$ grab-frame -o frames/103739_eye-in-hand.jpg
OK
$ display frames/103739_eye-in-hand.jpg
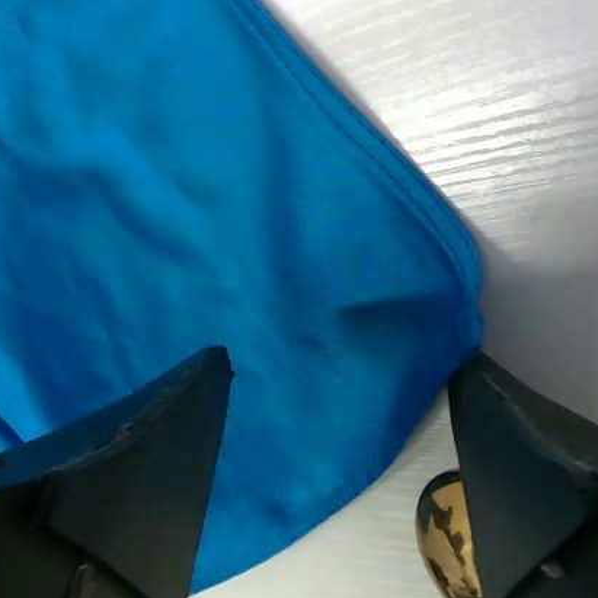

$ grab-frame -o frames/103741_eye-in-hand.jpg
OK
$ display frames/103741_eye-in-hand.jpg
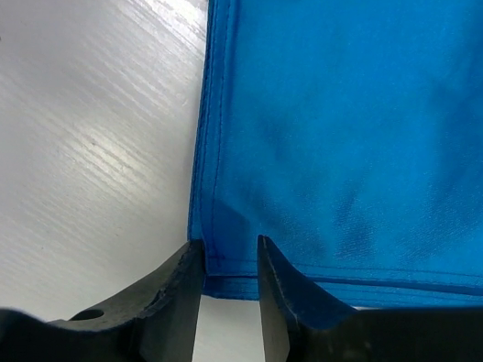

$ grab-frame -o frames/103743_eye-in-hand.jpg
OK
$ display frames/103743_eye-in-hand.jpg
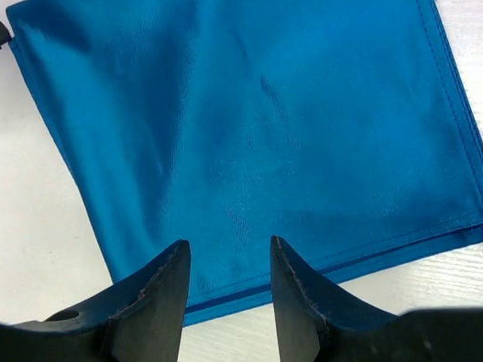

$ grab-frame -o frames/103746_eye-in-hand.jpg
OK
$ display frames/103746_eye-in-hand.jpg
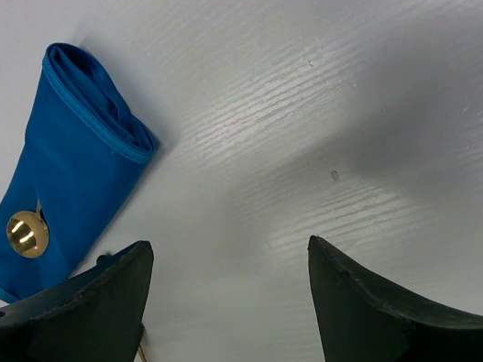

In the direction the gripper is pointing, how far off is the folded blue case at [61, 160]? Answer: 8.8 centimeters
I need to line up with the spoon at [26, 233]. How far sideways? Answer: Left: 17.1 centimeters
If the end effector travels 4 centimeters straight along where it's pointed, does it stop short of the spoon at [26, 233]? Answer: Yes
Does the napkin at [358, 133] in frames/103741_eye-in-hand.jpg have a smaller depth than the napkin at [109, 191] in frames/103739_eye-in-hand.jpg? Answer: Yes
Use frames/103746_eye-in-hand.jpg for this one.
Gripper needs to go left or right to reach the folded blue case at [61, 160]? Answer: Left
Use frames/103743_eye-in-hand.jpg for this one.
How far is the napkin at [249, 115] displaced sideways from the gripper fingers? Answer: Right: 1.0 centimeters
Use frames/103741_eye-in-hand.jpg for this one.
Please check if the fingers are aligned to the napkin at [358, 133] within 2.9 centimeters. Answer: No
